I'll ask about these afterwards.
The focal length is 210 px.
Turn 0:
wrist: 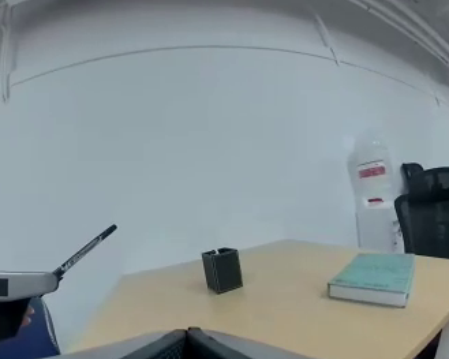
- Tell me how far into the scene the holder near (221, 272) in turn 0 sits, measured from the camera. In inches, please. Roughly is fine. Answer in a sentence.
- It's roughly 21 inches from the lens.
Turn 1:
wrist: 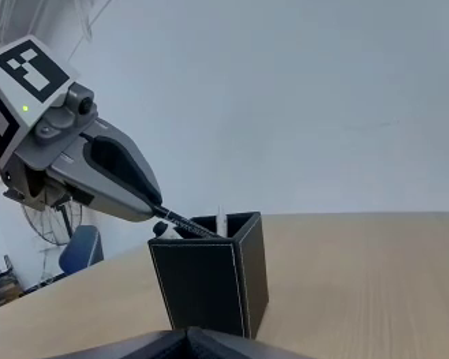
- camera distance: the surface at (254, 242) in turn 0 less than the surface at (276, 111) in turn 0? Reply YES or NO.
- YES.
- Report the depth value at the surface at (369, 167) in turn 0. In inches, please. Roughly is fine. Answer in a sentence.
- The camera is 53 inches from the surface at (369, 167) in turn 0.
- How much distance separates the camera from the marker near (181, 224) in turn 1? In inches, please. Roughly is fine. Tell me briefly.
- 8 inches, roughly.
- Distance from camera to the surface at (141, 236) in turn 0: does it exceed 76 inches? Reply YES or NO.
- NO.
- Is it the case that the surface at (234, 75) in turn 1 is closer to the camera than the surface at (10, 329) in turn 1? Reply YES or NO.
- NO.
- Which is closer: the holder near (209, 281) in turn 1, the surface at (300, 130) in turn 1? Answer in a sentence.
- The holder near (209, 281) in turn 1 is closer to the camera.
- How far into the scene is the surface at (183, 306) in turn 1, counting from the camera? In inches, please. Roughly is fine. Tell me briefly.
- Estimated at 6 inches.
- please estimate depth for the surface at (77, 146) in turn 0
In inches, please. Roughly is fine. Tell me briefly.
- Close to 39 inches.
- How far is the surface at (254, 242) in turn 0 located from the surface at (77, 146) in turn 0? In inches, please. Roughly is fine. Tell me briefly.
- Approximately 46 inches.
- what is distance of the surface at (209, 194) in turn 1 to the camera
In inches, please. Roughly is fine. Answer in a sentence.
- I'd estimate 32 inches.
